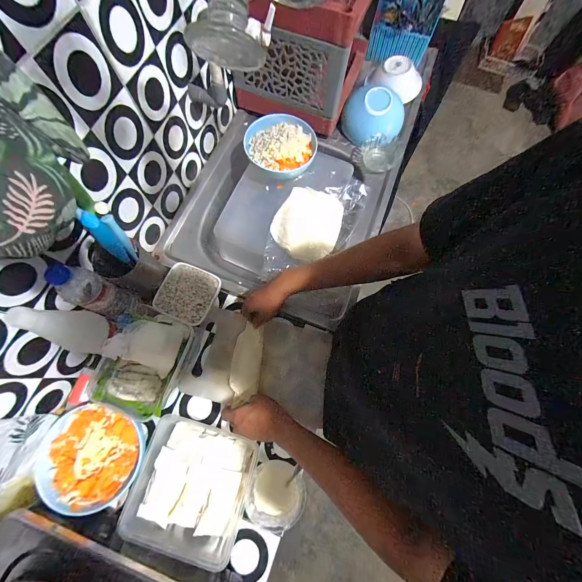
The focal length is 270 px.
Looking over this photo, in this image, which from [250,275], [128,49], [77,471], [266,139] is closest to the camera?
[128,49]

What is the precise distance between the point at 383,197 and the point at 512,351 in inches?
19.02

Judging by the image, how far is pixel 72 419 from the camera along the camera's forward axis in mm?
489

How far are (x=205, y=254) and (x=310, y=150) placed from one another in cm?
37.8

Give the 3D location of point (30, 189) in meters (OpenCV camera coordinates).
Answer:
(-0.198, -0.078, 0.203)

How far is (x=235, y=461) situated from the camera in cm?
51.4

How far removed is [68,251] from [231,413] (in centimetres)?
39.8

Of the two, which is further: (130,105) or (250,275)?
(250,275)

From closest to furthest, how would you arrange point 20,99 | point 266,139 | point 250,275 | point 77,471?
point 20,99, point 77,471, point 266,139, point 250,275

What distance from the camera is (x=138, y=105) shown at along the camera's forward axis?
19.08 inches

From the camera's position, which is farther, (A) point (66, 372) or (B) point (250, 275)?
(B) point (250, 275)

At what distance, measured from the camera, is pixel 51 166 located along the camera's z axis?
22.3 centimetres

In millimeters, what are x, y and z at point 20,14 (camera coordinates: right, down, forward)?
(-301, -309, 297)

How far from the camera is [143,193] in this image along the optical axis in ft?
1.861

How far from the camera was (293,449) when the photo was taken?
0.408 meters

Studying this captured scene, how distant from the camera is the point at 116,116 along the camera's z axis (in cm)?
45.5

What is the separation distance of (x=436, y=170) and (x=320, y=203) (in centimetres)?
146.6

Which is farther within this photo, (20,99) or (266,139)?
(266,139)

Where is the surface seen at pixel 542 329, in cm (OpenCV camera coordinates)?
(34.3, 5.3, 36.3)

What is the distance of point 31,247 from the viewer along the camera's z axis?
0.668ft

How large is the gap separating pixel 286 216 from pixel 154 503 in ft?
2.099

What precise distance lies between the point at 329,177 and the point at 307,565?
151.9 centimetres

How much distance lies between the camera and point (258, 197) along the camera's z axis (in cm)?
68.1
